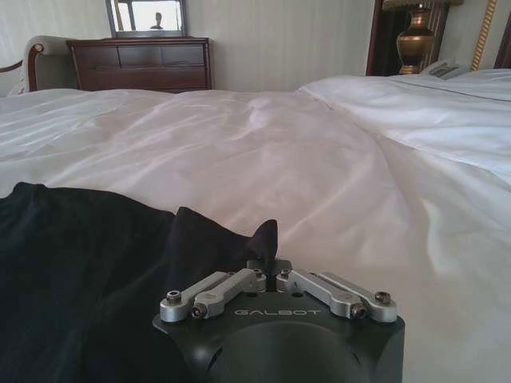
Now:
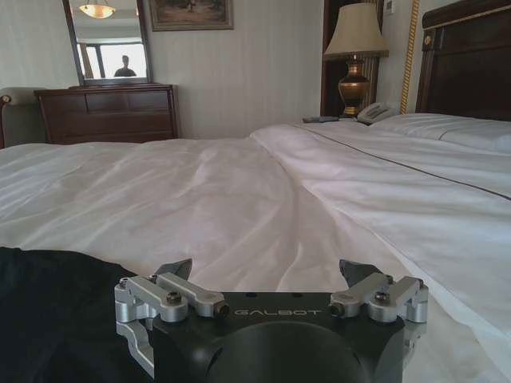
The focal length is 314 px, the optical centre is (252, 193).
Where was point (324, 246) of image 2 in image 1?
[461, 206]
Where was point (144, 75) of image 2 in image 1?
[177, 29]
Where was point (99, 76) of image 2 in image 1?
[131, 30]
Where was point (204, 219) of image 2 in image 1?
[276, 165]
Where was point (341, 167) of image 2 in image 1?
[448, 112]
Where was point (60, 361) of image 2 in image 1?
[101, 355]
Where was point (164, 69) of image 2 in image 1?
[199, 24]
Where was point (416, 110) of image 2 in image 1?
[495, 66]
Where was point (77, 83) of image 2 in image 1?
[109, 35]
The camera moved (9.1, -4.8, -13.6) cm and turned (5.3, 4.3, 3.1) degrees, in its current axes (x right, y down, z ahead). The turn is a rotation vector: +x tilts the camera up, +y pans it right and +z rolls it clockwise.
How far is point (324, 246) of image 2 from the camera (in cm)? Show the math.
In image 1: (461, 206)
Lens distortion: small
Corrected for the turn = (461, 206) rotated by (-5.3, -4.3, -3.1) degrees = (431, 224)
Parallax in x = 431 - 324 = 107 px
Pixels from centre = 431 - 252 = 179 px
Depth = (focal length * move right - pixels from centre * move ahead) / parallax = (314 * 9.1 - 179 * (-13.6)) / 107 = (2857.4 - (-2434.4)) / 107 = 5291.8 / 107 = 49.5 cm
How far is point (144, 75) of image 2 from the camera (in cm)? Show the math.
In image 1: (177, 29)
Lens distortion: small
Corrected for the turn = (177, 29) rotated by (-5.3, -4.3, -3.1) degrees = (147, 66)
Parallax in y = 66 - 75 = -9 px, too small to triangulate
Depth by eye ≈ 312.4 cm
